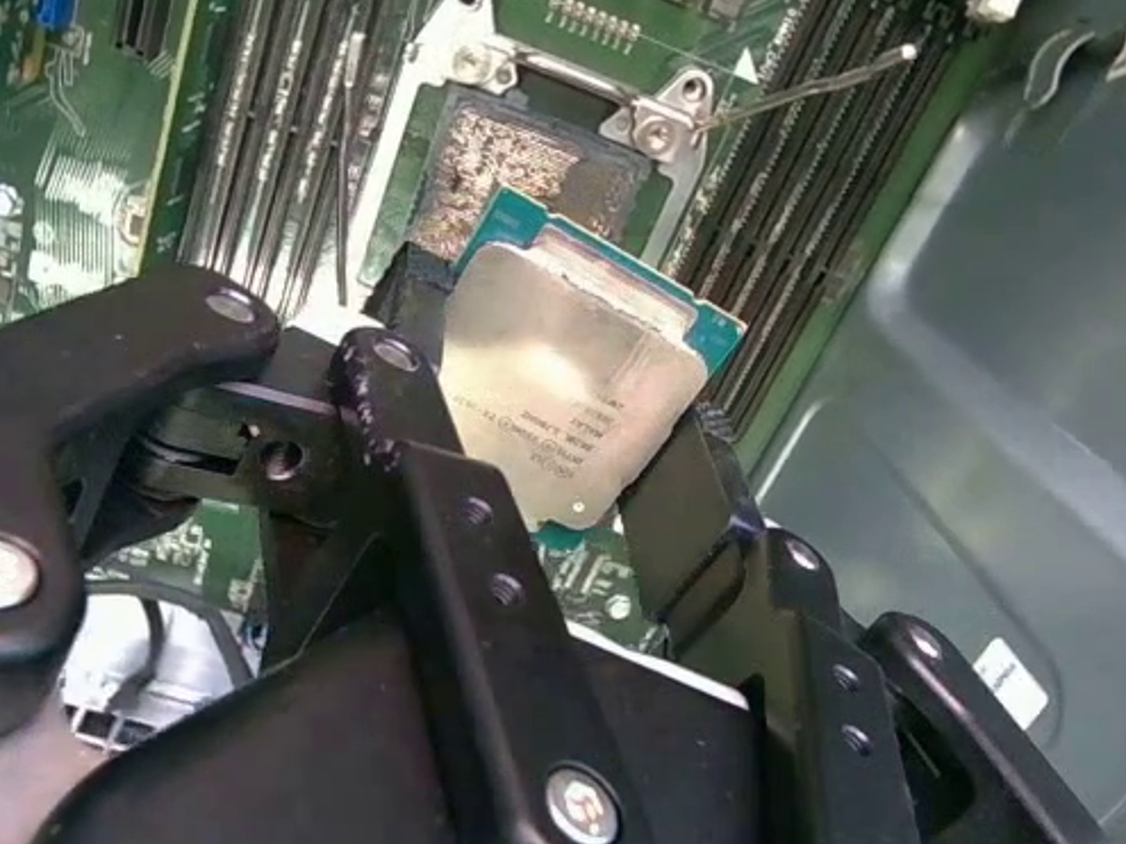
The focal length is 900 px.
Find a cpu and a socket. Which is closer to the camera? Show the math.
Cpu: at (574, 390), depth ≈ 14.4 cm
Socket: at (499, 133), depth ≈ 21.4 cm
Depths: 14.4 < 21.4
Closer: cpu
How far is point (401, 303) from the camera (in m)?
0.135
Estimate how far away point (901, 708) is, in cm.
11.0
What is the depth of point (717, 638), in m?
0.116
